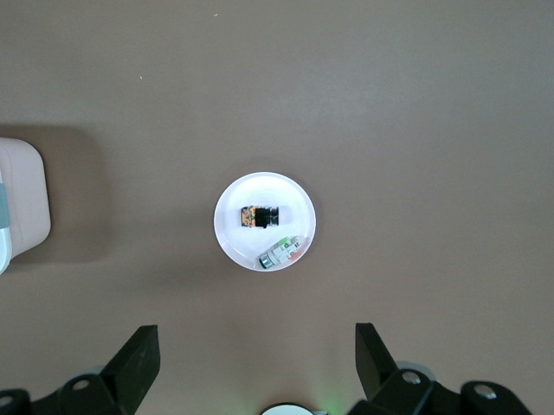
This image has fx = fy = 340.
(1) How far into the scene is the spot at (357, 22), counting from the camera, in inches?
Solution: 22.2
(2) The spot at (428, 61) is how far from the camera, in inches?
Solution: 22.6
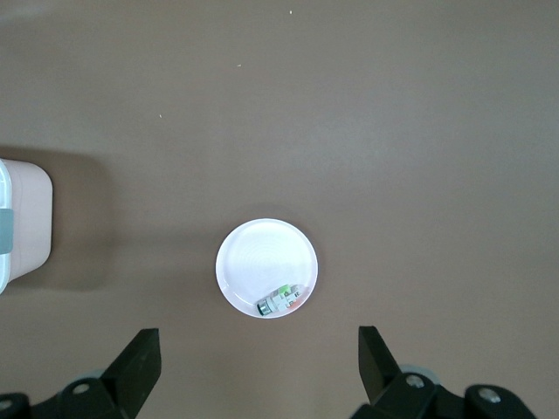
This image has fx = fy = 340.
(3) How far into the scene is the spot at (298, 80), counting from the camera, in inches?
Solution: 23.7
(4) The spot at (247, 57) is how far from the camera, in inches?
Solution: 23.6
